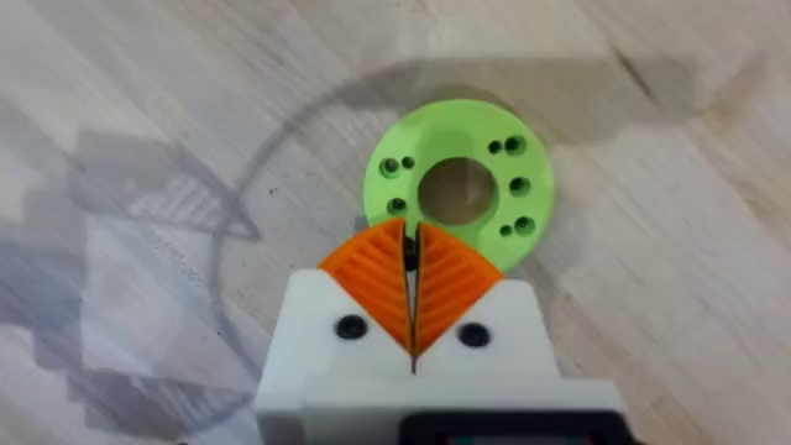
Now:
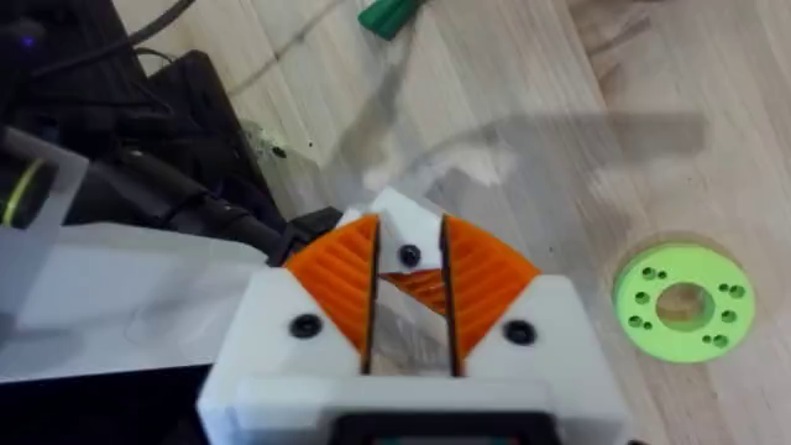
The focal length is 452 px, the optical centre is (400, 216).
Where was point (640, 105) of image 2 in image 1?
out of view
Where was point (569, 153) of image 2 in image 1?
[220, 37]
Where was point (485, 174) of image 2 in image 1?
[124, 117]
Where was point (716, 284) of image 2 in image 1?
[484, 147]
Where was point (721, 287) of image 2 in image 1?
[491, 148]
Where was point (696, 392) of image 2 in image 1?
[537, 306]
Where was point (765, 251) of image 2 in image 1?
[537, 74]
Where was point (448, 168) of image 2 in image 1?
[69, 130]
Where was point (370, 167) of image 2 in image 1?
out of view
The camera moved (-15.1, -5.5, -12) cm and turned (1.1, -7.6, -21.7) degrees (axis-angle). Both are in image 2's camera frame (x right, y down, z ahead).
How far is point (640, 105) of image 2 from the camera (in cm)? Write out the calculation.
In image 1: out of view, so can't triangulate
Estimated depth ≈ 33.1 cm
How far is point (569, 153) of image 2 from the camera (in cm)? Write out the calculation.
In image 1: (220, 37)
Lens distortion: small
With the camera's turn undone = (220, 37) rotated by (-1.1, 7.6, 21.7) degrees = (359, 12)
Disparity in x = 359 − 569 = -210 px
Pixels from centre = 359 − 400 = -41 px
Depth = (focal length × move right − pixels from centre × move ahead) / disparity = (452 × (-15.1) − (-41) × (-12)) / (-210) = (-6825.2 − 492) / (-210) = -7317.2 / (-210) = 34.8 cm
